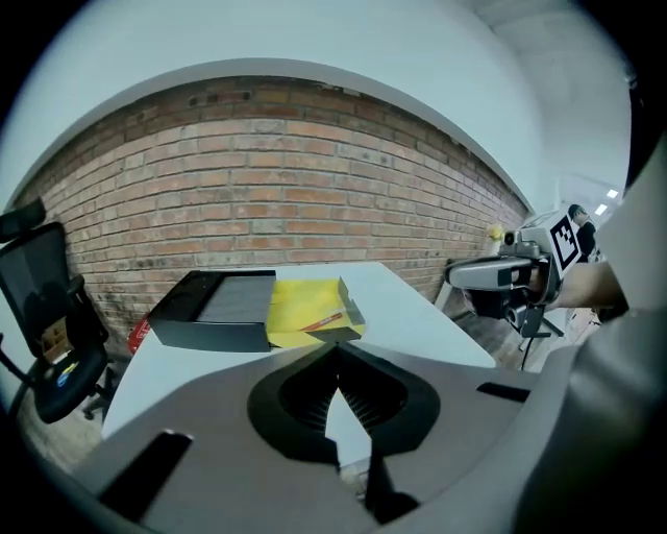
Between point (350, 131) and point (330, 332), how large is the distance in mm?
646

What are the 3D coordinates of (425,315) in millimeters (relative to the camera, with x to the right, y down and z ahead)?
(257, 140, 398)

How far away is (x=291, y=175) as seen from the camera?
1.592 ft

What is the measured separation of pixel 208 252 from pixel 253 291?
34.1 cm

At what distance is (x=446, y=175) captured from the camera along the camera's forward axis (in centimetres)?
65.9

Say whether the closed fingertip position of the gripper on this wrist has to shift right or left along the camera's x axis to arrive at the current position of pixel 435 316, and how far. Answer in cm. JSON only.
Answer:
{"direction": "right", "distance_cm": 27.9}

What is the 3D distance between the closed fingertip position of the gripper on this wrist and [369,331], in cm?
26.4

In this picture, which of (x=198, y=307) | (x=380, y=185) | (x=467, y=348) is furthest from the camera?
(x=380, y=185)

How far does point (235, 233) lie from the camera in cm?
50.2

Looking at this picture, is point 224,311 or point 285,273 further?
point 285,273

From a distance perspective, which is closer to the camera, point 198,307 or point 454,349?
point 198,307

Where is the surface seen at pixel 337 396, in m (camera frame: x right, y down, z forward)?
(0.004, 0.206, 0.206)

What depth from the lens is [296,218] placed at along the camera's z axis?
552 mm

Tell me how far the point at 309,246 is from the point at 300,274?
12.2 cm

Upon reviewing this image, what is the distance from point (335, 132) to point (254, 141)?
0.275 m

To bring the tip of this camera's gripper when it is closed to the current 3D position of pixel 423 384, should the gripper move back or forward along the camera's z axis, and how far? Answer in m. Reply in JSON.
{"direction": "back", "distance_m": 0.063}

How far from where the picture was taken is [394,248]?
2.437ft

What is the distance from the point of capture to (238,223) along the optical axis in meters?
0.493

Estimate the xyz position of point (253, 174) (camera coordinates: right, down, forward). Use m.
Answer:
(-0.267, -0.303, 0.445)

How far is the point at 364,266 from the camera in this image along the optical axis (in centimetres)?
67.6

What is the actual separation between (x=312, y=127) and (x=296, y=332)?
61.4cm

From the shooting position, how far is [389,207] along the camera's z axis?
643 millimetres

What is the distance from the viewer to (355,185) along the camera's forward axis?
1.849ft

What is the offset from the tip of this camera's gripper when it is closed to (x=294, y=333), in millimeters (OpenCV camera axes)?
(-82, 71, 163)

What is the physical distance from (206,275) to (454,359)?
0.622 metres

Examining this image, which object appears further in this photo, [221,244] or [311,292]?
[221,244]

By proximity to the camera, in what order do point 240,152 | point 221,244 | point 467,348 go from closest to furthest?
point 467,348
point 240,152
point 221,244
